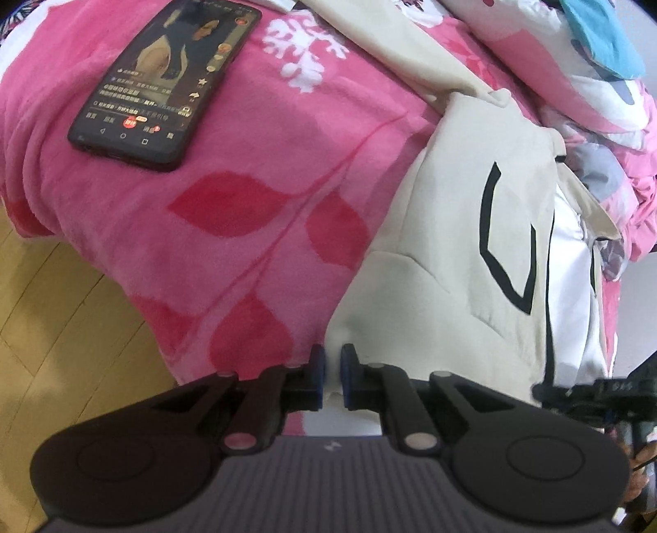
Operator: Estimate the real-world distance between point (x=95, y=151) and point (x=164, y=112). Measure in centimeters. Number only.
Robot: 4.4
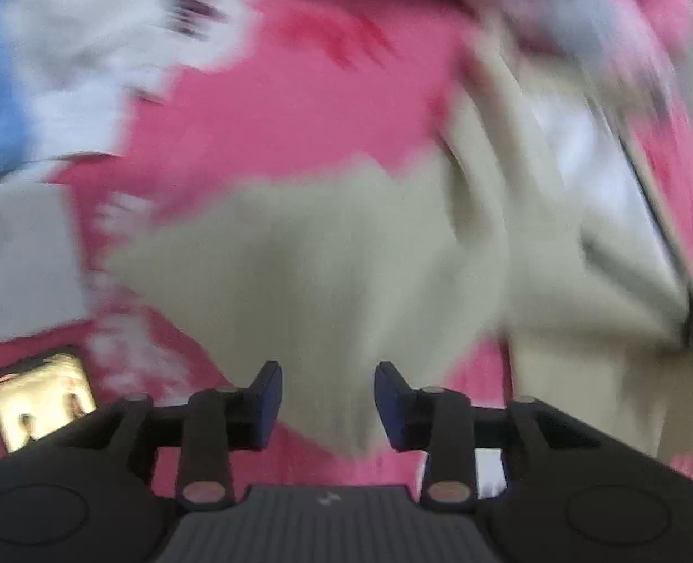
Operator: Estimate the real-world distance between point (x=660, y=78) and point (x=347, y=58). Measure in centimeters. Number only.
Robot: 58.6
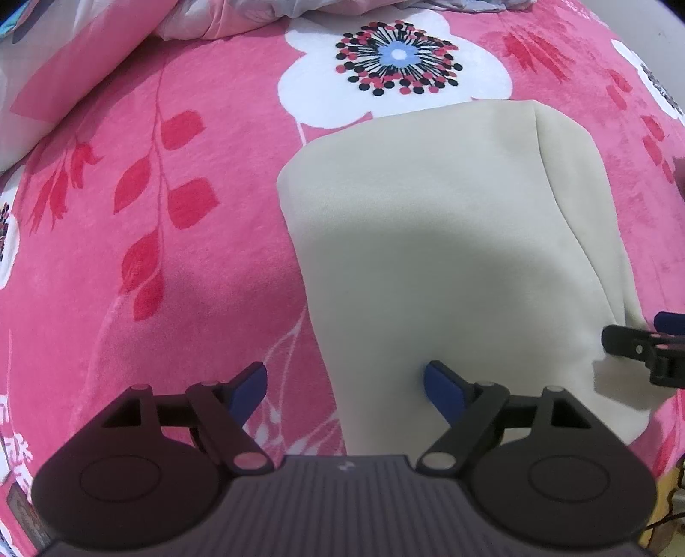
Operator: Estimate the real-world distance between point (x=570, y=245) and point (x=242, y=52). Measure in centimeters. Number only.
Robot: 33.3
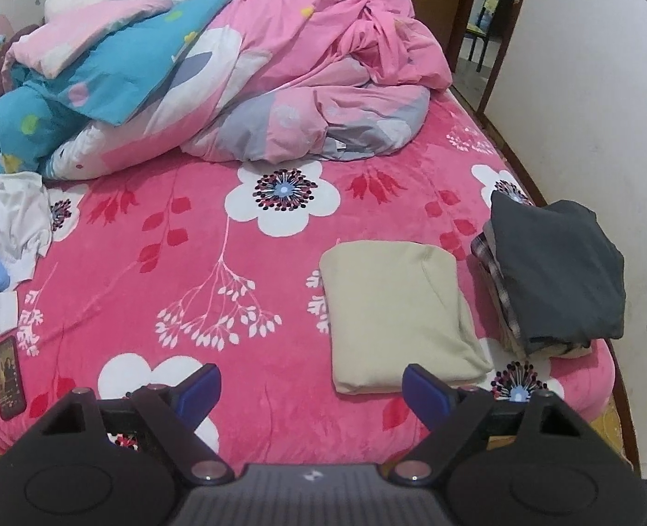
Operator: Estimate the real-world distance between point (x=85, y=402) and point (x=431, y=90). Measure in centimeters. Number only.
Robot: 125.3
